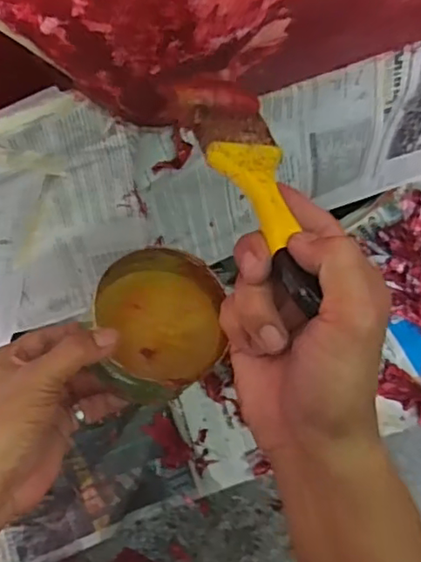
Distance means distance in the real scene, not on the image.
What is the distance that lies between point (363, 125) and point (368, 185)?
0.123 m

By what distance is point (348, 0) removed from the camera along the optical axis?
0.397 m

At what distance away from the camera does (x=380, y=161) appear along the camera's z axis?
0.655 meters

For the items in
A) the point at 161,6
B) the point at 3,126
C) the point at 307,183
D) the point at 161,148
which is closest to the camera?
the point at 161,6

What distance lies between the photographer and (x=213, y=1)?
338 millimetres

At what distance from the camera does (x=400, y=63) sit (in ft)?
1.755

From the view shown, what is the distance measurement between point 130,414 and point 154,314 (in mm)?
325

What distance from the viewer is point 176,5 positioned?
0.326 m

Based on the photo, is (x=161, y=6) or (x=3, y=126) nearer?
(x=161, y=6)

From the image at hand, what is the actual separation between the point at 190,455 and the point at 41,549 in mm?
207

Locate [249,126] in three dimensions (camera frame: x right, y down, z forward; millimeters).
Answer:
(23, -93, 353)

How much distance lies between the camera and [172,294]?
0.430 m

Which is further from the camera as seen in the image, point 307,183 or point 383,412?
point 383,412

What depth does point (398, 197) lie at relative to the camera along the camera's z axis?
84.5cm

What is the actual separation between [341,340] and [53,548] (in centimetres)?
56.0

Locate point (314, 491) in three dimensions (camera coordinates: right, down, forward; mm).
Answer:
(49, 101, 278)

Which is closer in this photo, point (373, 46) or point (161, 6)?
point (161, 6)

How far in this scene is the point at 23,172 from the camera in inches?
16.02

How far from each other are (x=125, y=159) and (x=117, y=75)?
0.278 ft

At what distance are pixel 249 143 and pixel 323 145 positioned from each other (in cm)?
25.1

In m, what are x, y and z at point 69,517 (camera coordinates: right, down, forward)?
(-0.166, 0.278, 0.667)

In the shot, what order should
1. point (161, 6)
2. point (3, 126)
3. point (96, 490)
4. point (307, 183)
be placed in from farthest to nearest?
point (96, 490) > point (307, 183) > point (3, 126) > point (161, 6)

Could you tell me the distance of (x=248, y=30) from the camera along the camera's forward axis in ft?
1.244
